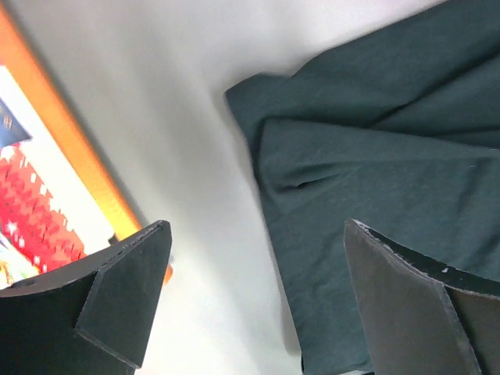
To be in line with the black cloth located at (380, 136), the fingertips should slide 3.5 inches right.
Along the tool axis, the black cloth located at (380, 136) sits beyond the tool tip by 3.4 inches.
